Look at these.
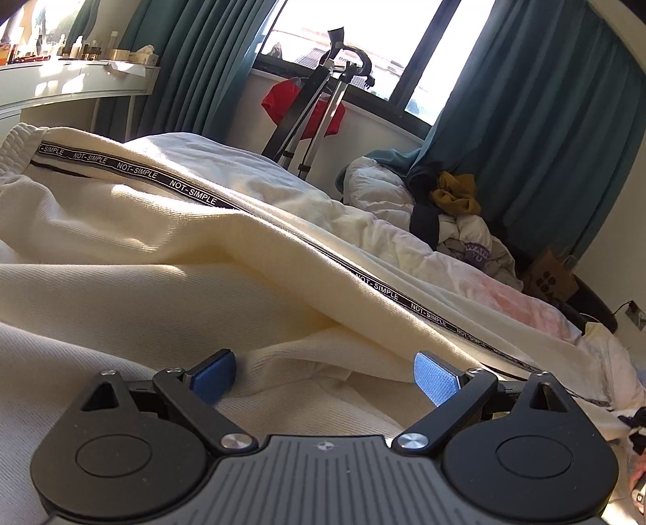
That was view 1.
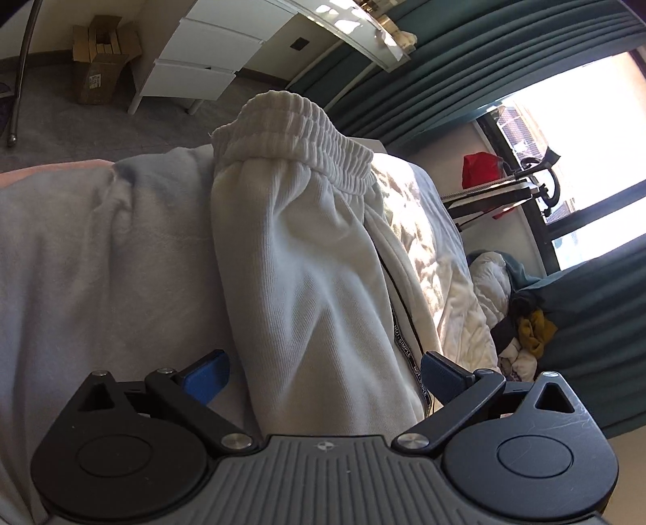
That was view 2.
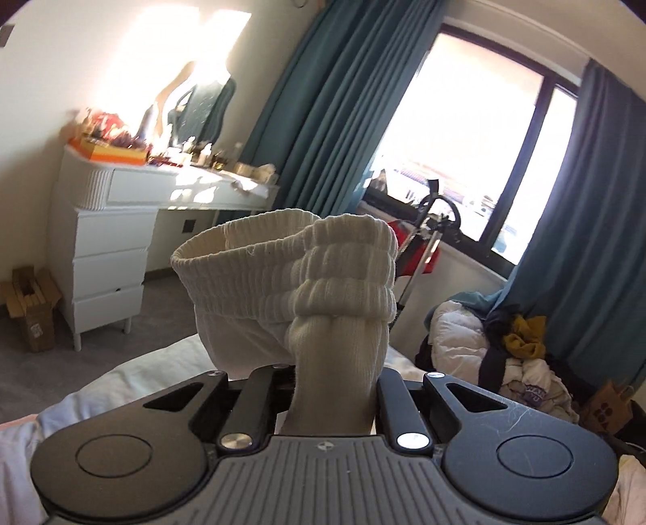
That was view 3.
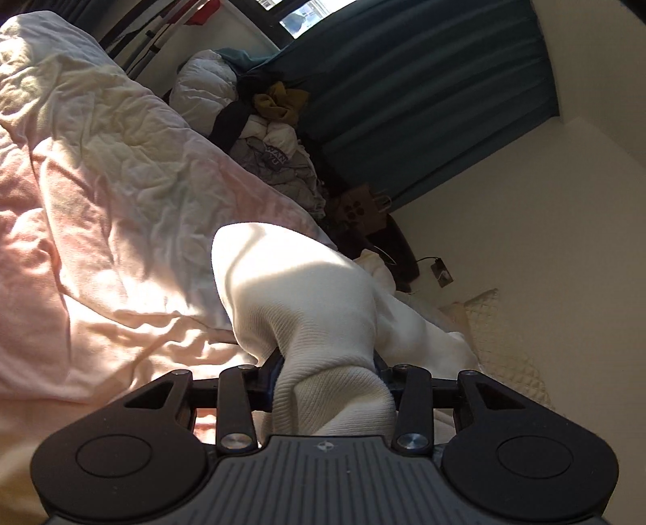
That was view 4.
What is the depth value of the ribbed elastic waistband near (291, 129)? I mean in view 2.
0.15 m
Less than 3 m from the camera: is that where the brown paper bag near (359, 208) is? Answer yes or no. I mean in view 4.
Yes
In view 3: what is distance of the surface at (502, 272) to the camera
1.54 m
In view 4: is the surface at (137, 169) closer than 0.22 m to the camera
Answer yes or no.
No
